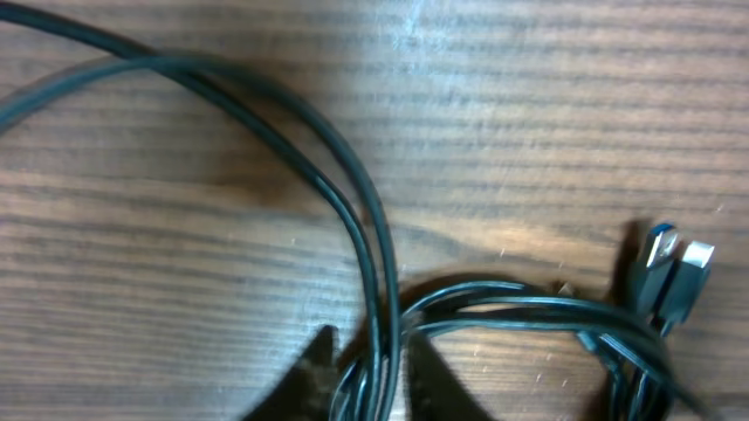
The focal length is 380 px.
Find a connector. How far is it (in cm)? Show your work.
Location: (691, 273)
Edges: (669, 321), (702, 243)
Span in the image = √((702 − 669)² + (321 − 243)²) = 85 px
Actual span ≈ 3.2 cm
Distance = focal length × actual span / span in the image = 380 × 3.2 / 85 = 14.3 cm
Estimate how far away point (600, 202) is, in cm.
13.0
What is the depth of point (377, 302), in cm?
13.0
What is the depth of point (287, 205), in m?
0.12
